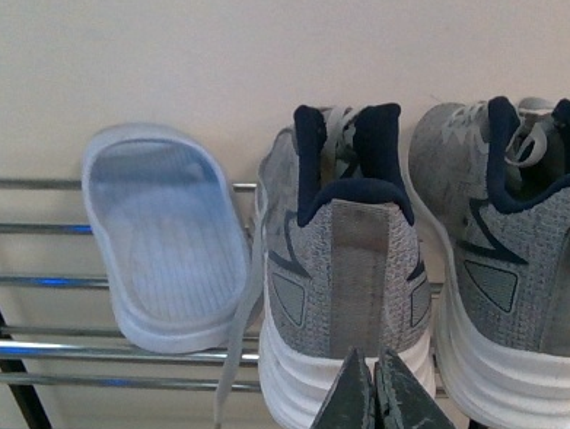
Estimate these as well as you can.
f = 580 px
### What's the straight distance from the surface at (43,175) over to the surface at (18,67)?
91 millimetres

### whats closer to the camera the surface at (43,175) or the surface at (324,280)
the surface at (324,280)

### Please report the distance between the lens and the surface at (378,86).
433 millimetres

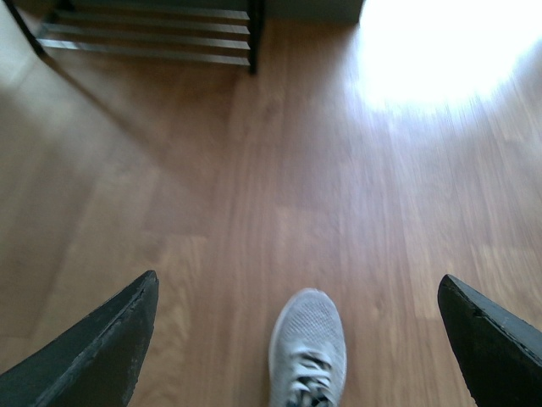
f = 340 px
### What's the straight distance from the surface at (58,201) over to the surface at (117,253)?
169 millimetres

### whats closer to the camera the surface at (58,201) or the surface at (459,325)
the surface at (459,325)

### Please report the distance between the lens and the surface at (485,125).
771 millimetres

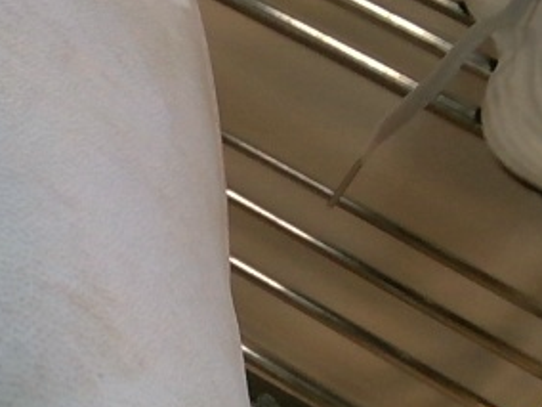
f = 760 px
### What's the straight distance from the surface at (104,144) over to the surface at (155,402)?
24 millimetres

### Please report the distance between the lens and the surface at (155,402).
64 millimetres

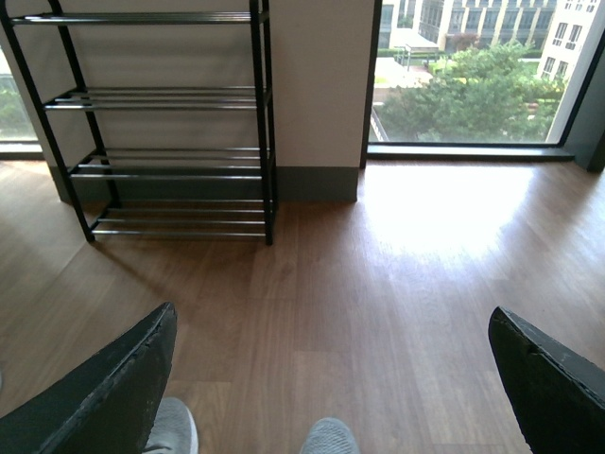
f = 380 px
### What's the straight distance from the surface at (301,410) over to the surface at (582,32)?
1545 millimetres

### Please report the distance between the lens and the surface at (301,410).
614 millimetres

